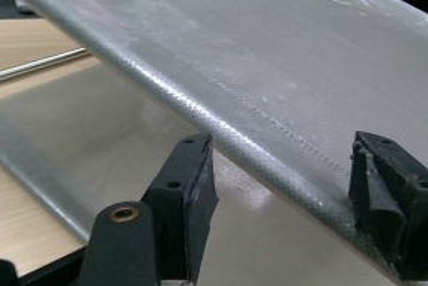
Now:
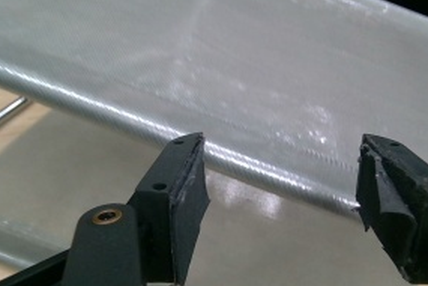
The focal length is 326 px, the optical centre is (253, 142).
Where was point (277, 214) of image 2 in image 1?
[266, 200]
